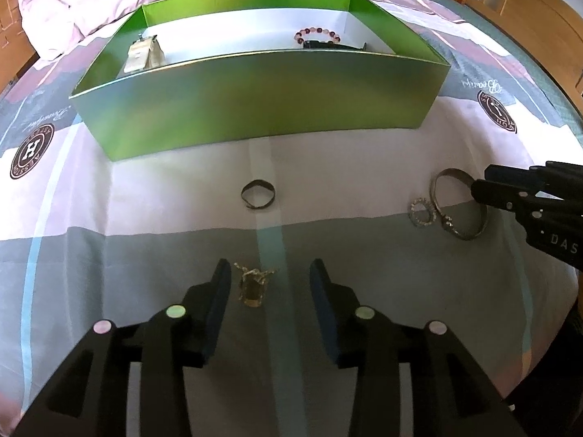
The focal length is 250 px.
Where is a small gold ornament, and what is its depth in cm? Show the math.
Position in the image: (252, 289)
Edge pixels: (245, 304), (253, 268)
Apparent span = sqrt((253 - 245)**2 + (304 - 268)**2) = 37 px
Physical span ~ 2.0 cm
Distance = focal length * physical span / apparent span = 250 * 2.0 / 37 = 13.5 cm
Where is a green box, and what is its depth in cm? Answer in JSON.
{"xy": [261, 105], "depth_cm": 15.6}
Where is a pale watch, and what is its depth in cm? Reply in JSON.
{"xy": [143, 53], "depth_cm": 16.0}
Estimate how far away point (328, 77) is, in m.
0.141
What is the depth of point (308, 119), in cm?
17.3
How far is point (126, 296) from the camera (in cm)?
12.5
